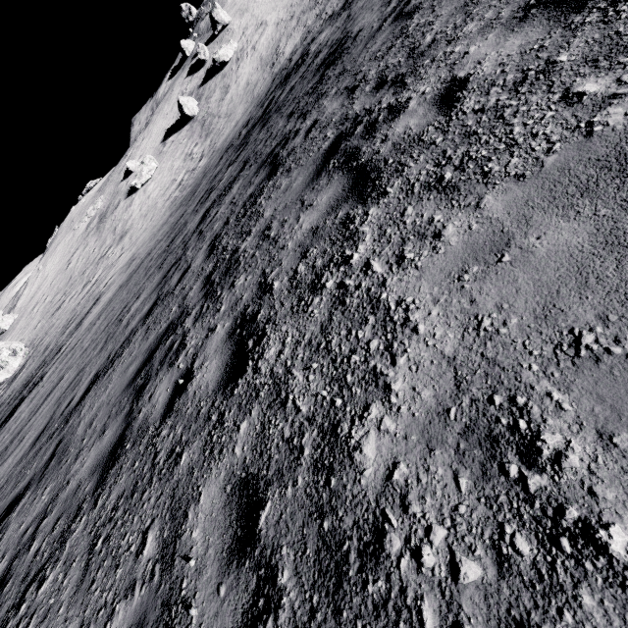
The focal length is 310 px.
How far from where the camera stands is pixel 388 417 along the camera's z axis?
1.52 meters

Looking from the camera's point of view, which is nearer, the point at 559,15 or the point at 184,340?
the point at 559,15

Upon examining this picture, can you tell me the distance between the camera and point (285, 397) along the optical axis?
6.98 feet

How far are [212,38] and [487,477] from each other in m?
60.3

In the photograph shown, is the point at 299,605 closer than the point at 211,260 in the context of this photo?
Yes

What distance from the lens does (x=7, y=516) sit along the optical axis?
16.9ft

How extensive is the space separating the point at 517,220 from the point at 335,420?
1.46 meters

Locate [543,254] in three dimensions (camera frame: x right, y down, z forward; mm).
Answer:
(1072, -278, 1469)

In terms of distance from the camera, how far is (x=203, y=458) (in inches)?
92.9

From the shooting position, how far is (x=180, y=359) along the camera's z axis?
13.0 ft

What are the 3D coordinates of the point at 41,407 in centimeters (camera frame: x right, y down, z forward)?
(-867, 298, 1000)

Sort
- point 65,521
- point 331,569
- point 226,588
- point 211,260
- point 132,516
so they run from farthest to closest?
point 211,260 → point 65,521 → point 132,516 → point 226,588 → point 331,569

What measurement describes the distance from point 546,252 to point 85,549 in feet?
13.5

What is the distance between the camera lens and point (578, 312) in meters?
1.23

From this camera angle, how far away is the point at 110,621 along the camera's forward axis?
2.02 metres

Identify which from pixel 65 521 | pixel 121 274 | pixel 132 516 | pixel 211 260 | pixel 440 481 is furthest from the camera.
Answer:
pixel 121 274

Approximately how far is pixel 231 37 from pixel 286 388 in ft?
172

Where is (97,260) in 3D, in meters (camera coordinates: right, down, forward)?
(-20.45, -5.05, 29.67)

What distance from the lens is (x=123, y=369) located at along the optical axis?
5633 mm

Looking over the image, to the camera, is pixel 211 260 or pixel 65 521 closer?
pixel 65 521

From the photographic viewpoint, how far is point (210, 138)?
28859 millimetres

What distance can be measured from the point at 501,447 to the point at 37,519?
5.56 m

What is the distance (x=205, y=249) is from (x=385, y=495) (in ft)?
21.3
